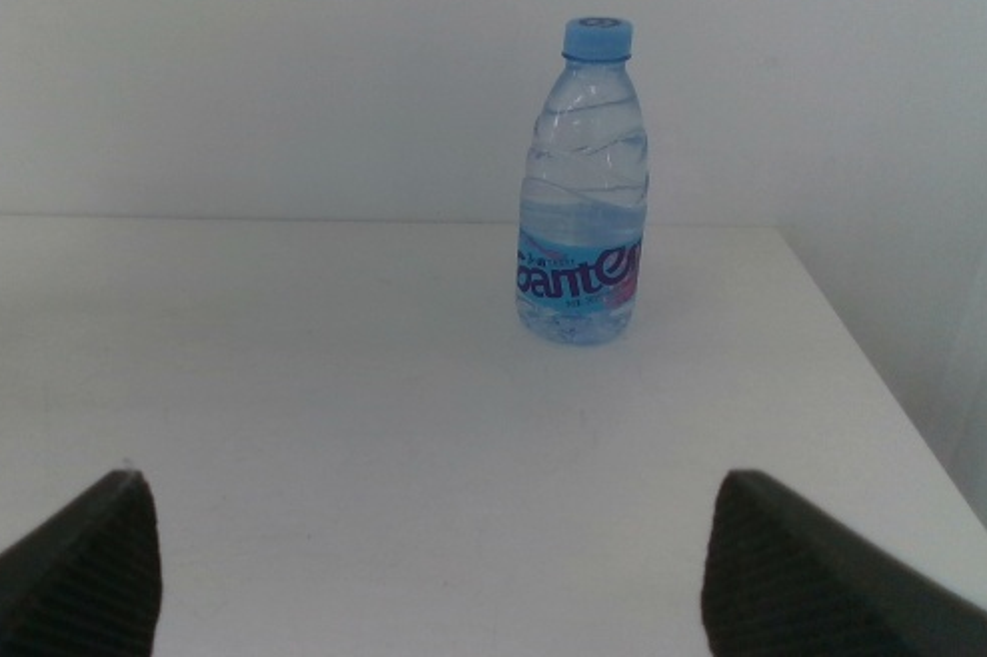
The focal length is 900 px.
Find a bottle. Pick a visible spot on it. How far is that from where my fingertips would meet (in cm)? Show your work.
Where the fingertips would meet: pixel (435, 537), depth ≈ 11.9 cm
Bottle: pixel (582, 196), depth ≈ 44.5 cm
Forward = object depth - fingertip depth = 44.5 - 11.9 = 32.6 cm
Right of the fingertips ≈ 9.1 cm
Down from the fingertips ≈ -8.1 cm
Total distance = √(forward² + right² + down²) = √(32.6² + 9.1² + (-8.1)²) = 34.8 cm
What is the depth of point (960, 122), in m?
0.58
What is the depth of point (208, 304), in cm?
54.0
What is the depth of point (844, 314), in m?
0.65
